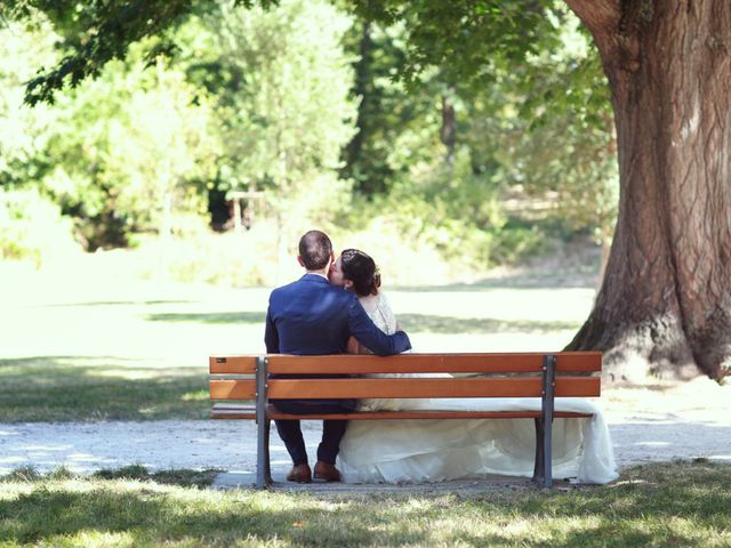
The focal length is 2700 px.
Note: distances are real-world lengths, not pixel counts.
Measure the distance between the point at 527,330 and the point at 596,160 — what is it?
1869cm

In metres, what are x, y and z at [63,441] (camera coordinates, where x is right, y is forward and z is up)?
(-2.28, 20.42, -1.26)

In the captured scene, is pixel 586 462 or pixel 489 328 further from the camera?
pixel 489 328

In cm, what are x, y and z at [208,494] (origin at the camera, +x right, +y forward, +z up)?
(-81, 1398, -114)

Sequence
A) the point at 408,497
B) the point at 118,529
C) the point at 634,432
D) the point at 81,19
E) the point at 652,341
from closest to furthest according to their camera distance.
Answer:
1. the point at 118,529
2. the point at 408,497
3. the point at 634,432
4. the point at 652,341
5. the point at 81,19

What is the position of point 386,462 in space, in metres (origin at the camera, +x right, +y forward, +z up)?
(0.12, 15.69, -1.10)

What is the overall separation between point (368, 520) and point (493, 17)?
22552mm

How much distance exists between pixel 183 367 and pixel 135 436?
1411 cm

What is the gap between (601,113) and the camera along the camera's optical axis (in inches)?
2170

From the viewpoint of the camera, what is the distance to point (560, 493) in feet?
46.9

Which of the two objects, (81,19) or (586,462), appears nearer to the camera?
(586,462)

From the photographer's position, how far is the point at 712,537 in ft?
37.5

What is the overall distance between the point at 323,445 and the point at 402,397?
0.99 meters

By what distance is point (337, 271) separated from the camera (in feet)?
52.3

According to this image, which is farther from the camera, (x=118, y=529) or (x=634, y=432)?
(x=634, y=432)

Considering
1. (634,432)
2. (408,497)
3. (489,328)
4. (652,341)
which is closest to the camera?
(408,497)

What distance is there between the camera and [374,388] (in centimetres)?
1487

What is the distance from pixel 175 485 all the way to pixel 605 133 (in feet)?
158

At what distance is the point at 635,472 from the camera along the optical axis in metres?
16.2

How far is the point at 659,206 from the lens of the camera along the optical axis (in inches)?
1033

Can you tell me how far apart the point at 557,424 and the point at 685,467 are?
34.0 inches

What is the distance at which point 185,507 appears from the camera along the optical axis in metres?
13.0

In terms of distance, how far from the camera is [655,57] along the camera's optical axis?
83.9 feet
